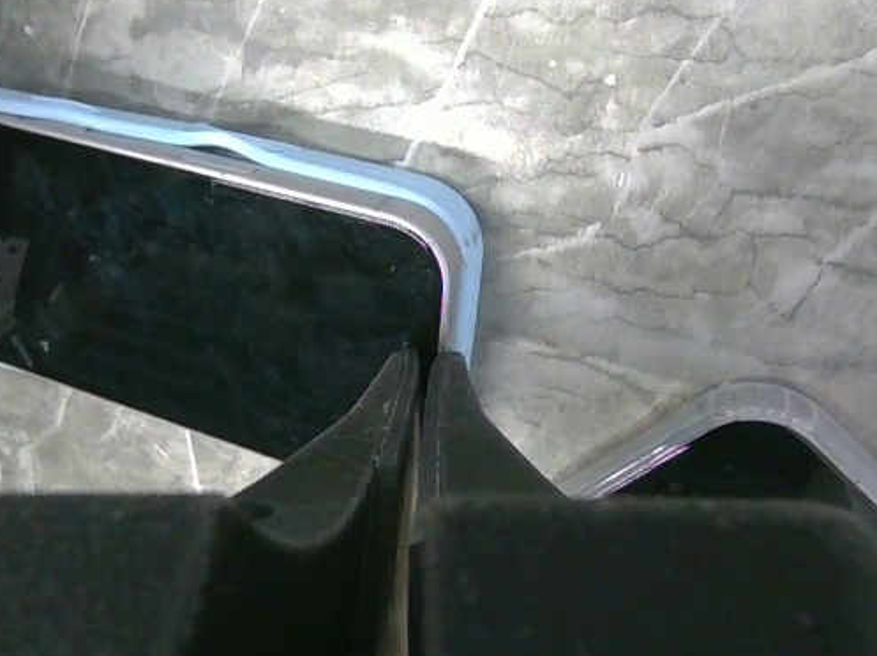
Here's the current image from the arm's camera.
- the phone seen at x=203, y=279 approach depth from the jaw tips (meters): 0.020
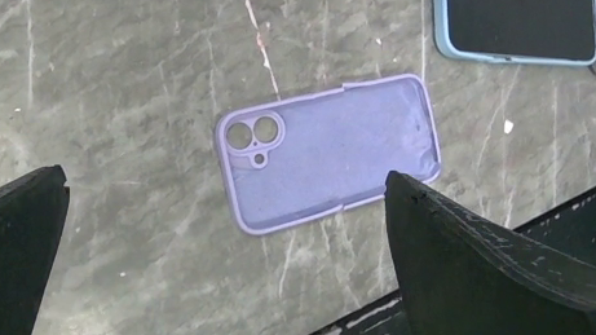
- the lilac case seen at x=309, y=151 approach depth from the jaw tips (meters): 0.127
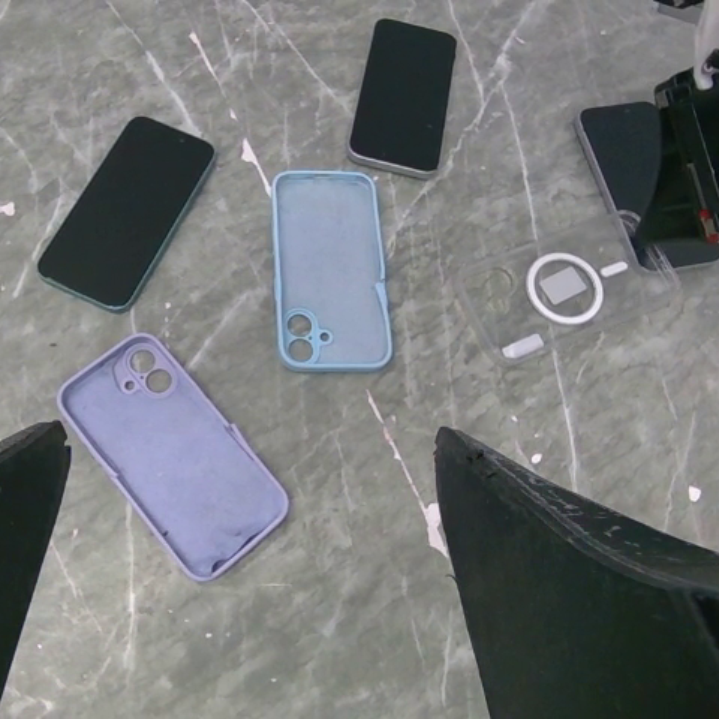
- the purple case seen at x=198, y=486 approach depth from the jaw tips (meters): 0.111
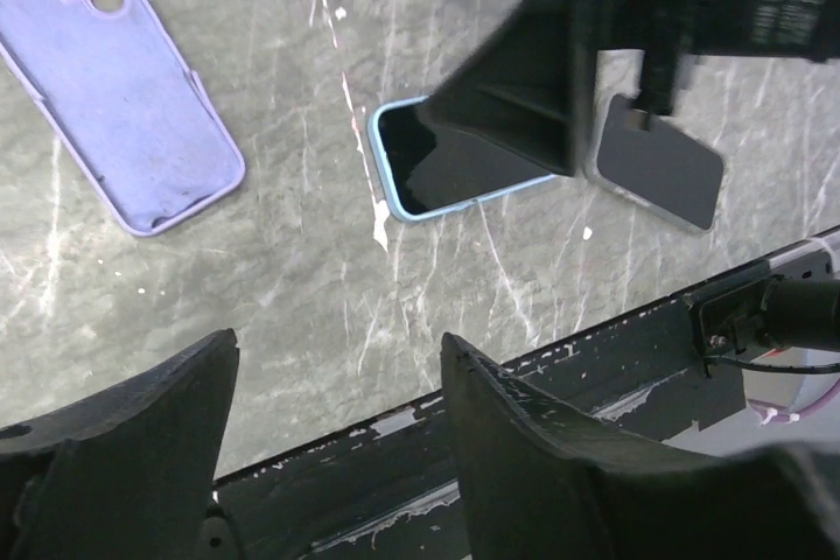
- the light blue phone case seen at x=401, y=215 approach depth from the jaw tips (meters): 0.156
